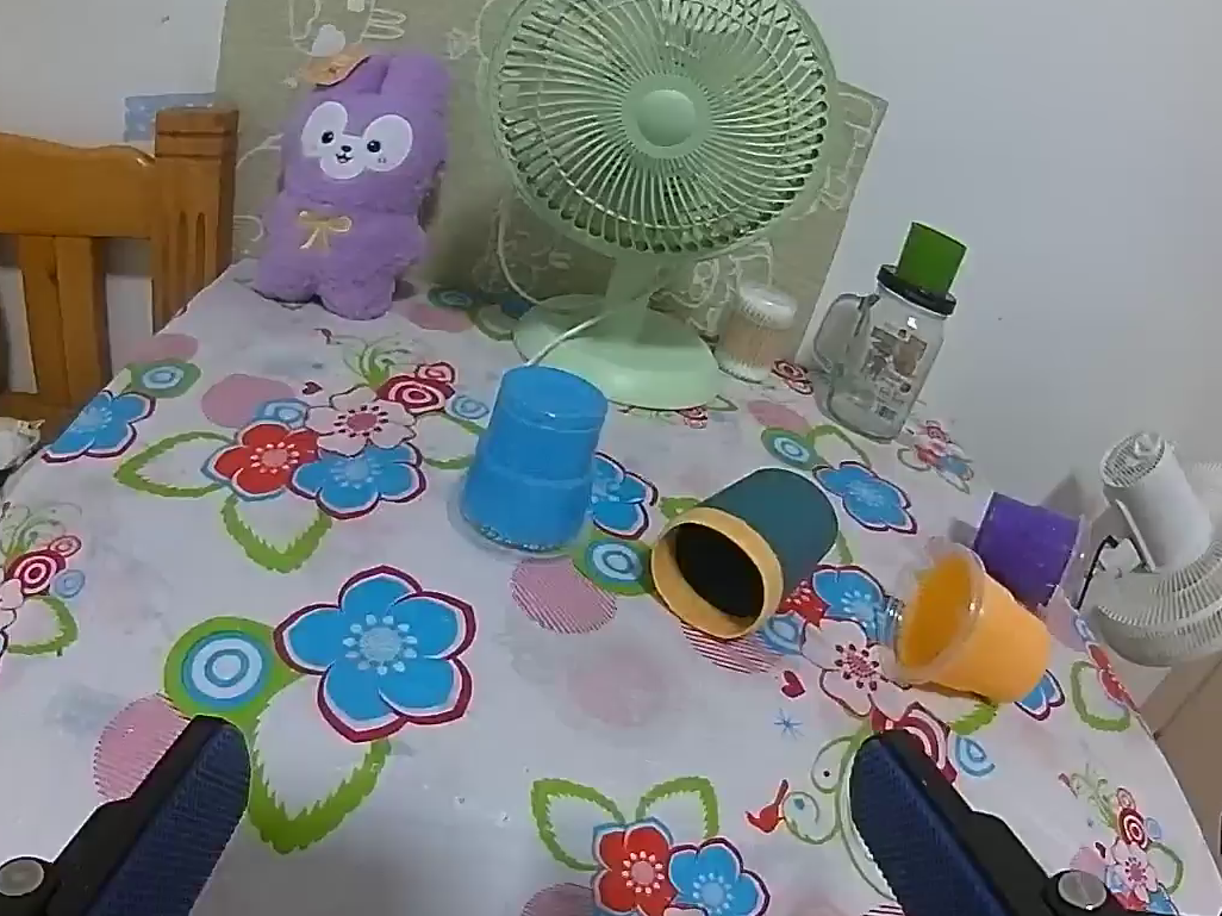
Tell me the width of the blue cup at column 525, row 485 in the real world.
around 5.8 cm

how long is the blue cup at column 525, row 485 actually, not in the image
around 9.2 cm

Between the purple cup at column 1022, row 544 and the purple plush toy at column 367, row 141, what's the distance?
around 56.5 cm

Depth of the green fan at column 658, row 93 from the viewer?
around 37.0 cm

